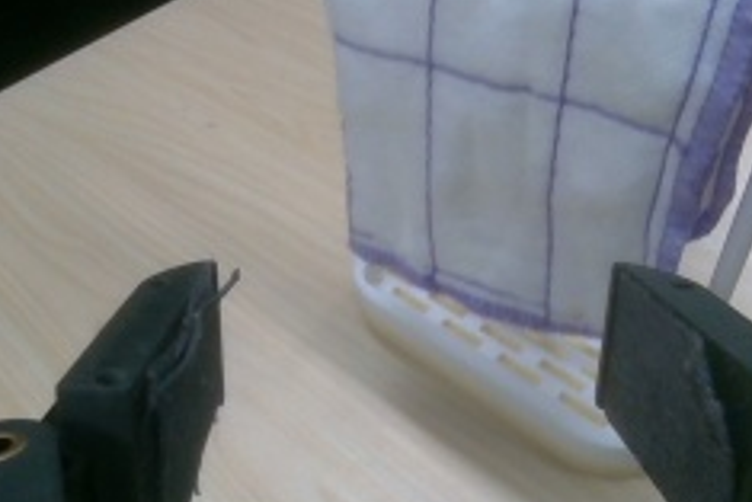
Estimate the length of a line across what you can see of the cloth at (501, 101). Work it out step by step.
Real size ≈ 12.3 cm
Endpoints: (336, 77), (741, 138)
Apparent size = √((741 - 336)² + (138 - 77)²) = 410 px
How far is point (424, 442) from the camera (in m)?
0.30
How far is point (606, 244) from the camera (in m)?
0.20
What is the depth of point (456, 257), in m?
0.25
